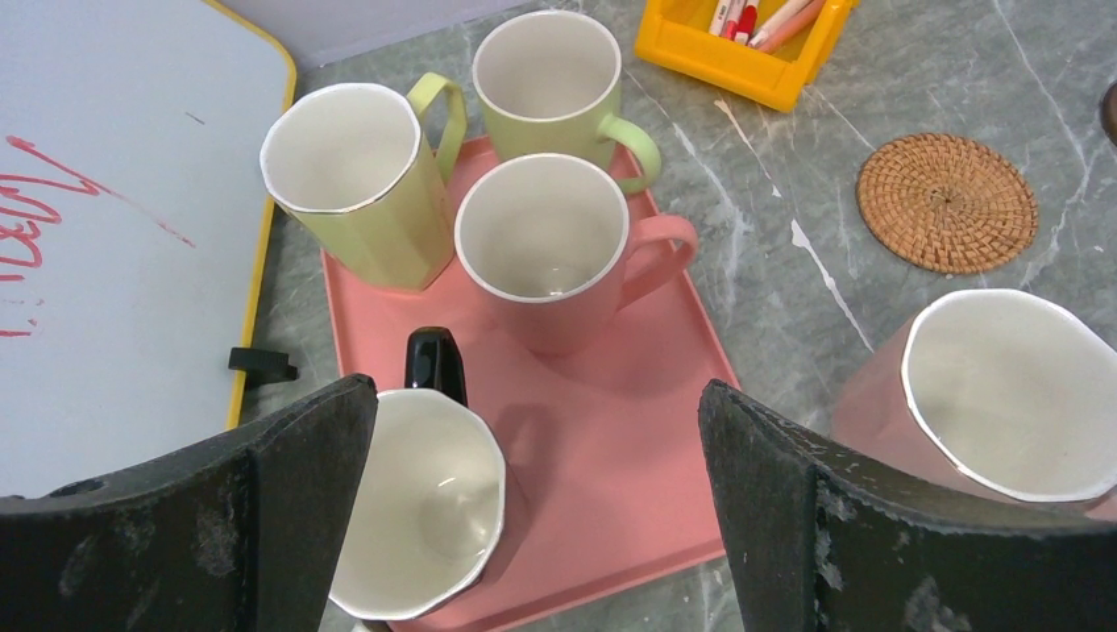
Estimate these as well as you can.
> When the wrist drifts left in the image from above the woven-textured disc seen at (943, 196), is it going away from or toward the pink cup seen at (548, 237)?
toward
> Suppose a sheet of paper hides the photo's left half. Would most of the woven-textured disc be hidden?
no
